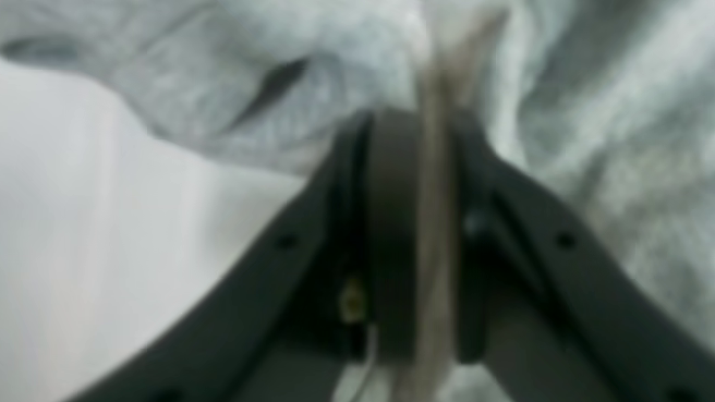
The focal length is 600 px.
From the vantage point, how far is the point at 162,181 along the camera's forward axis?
0.20 metres

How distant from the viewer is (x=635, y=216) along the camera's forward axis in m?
0.12

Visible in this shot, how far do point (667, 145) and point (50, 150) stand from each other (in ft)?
0.63

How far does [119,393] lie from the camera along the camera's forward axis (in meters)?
0.06

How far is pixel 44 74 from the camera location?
8.56 inches

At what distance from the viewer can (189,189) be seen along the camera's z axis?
200 millimetres

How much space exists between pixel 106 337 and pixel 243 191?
0.06 metres

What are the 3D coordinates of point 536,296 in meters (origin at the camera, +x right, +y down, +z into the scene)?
(0.023, 0.012, 0.074)

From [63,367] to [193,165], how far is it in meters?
0.08

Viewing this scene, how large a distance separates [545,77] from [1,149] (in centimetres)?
18.5

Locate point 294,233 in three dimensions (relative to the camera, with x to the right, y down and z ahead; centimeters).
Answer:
(-0.9, 0.5, 8.7)

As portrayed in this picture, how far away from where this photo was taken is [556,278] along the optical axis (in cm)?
7.2

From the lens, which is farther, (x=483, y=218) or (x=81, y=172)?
(x=81, y=172)

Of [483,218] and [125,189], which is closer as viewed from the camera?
[483,218]

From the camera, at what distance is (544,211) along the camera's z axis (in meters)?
0.09

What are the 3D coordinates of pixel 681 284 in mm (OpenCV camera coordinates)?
(68, 18, 119)

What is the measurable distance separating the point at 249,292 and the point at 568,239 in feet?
0.14

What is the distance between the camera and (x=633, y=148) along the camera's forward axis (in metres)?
0.12

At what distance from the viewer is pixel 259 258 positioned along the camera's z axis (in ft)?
0.27
